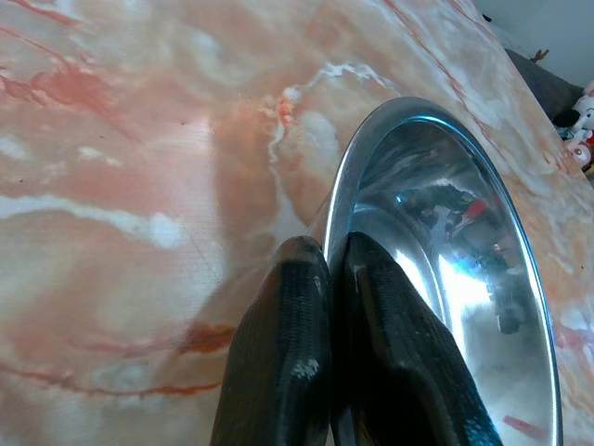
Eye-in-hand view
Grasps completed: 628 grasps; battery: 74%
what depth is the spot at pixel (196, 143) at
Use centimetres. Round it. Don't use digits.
Eighteen centimetres

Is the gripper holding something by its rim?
Yes, it is.

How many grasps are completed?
628 grasps

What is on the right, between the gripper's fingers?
It is a shiny metal bowl.

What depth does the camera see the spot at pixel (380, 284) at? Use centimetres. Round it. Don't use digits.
Seven centimetres

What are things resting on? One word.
Table

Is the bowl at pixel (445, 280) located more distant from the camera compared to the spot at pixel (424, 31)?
No

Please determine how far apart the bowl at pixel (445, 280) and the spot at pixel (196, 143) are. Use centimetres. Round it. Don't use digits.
Fourteen centimetres

